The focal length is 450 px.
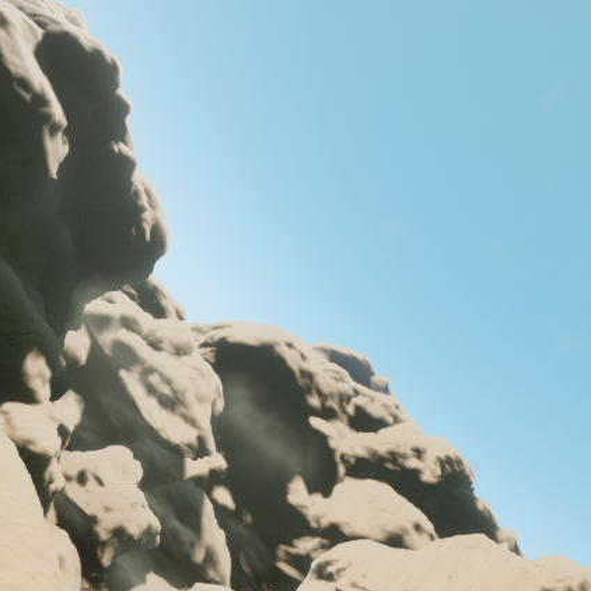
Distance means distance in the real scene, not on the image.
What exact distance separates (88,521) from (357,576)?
33353mm

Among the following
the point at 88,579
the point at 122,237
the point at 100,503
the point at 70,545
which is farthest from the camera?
the point at 122,237

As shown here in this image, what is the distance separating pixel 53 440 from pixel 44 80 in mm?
31979

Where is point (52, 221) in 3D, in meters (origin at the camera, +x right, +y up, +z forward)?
(-25.71, 7.52, 54.08)

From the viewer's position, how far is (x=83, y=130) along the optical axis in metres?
56.6

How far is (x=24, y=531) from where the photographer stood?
88.0 feet

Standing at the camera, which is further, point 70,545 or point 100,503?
point 100,503

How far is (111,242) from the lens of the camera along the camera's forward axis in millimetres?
62897

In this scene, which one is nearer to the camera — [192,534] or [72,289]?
[72,289]

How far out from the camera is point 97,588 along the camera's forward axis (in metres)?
49.8

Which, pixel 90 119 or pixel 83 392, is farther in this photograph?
pixel 83 392

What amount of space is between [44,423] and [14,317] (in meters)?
11.4

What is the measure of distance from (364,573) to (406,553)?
10.3m

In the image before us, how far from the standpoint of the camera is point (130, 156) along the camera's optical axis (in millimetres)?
64692

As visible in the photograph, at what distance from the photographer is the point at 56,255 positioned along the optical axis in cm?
5580

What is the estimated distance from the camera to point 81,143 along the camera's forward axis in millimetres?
56519

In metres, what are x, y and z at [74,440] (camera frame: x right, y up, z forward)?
(-34.82, -23.99, 76.40)

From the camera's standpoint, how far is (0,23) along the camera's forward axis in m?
42.9

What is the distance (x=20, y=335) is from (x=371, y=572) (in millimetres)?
49098

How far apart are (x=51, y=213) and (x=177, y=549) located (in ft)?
177

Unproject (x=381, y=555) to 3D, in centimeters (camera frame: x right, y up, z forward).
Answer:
(1225, -3649, 5843)

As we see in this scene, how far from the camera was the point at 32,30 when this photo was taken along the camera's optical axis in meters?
47.8

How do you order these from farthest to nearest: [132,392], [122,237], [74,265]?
[132,392] > [122,237] > [74,265]
